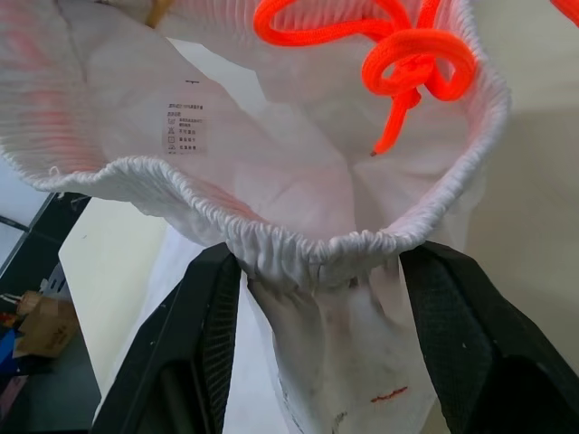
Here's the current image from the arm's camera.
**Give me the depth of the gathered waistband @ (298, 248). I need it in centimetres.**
6.9

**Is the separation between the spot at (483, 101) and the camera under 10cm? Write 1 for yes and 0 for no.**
1

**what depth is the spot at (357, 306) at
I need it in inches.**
3.5

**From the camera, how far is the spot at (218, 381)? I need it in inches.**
2.7

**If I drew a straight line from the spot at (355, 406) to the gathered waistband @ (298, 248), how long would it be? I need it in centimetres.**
5.9

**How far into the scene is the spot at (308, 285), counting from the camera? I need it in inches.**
3.2

